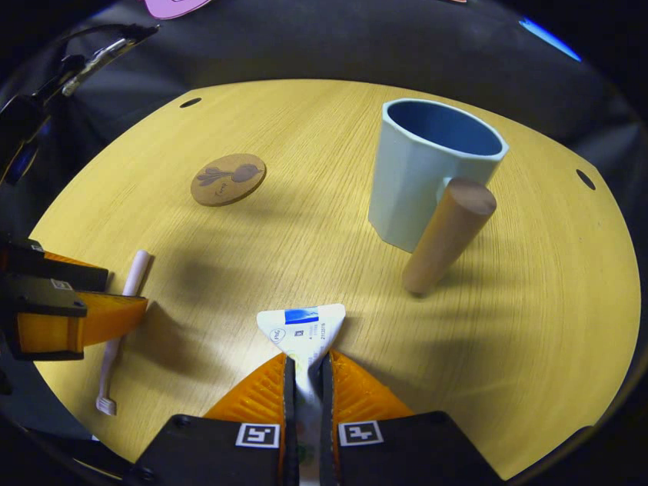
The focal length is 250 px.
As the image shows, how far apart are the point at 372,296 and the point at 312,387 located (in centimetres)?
8.3

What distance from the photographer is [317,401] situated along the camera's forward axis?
0.299 ft

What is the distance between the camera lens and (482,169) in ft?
0.334

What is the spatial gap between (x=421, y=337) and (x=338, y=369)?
67 millimetres

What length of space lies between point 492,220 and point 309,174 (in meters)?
0.188

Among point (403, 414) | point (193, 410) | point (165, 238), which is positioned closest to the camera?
point (403, 414)

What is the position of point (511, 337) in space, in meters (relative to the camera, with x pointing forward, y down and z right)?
(0.135, 0.078, 0.146)

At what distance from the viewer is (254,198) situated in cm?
22.4

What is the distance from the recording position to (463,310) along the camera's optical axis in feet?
0.500

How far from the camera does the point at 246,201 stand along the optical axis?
222 millimetres

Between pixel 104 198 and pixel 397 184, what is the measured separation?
39.1cm

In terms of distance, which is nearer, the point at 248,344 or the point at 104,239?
the point at 248,344

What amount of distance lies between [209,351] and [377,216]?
16.6 cm

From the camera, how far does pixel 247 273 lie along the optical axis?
0.180m

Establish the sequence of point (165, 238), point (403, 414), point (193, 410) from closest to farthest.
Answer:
point (403, 414) → point (193, 410) → point (165, 238)

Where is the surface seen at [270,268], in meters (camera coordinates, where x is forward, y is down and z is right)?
(0.181, 0.022, -0.040)

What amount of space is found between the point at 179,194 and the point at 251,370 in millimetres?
220

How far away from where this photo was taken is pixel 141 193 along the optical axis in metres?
0.248

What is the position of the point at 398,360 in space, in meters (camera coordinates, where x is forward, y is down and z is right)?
(0.137, 0.085, 0.049)

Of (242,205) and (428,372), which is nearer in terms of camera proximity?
(428,372)

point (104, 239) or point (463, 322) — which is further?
point (104, 239)

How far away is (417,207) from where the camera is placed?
137mm

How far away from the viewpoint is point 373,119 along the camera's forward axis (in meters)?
0.307
